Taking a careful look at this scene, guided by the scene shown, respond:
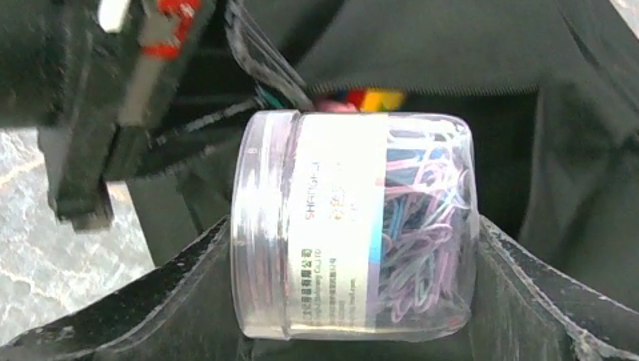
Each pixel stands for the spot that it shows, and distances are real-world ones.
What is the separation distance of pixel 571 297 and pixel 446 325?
5.4 centimetres

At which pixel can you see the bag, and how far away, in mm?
(627, 133), 242 mm

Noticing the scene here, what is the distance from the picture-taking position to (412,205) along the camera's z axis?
0.125 m

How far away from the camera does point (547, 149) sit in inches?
9.73

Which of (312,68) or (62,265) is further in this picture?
(62,265)

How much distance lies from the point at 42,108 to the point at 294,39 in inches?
6.33

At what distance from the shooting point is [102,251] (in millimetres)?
419

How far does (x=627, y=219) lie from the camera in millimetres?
248

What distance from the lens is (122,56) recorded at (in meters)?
0.126

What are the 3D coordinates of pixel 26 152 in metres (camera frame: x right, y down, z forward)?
(-0.226, -0.022, 0.462)

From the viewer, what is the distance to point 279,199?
0.125m

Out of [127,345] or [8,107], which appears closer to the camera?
[127,345]

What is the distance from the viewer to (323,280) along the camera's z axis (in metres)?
0.127

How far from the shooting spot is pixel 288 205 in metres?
0.125

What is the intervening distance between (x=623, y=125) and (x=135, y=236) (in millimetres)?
322

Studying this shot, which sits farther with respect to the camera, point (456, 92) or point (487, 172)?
point (487, 172)

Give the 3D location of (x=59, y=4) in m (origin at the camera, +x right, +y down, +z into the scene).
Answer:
(-0.059, -0.040, 0.133)

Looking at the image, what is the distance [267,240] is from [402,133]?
0.039m
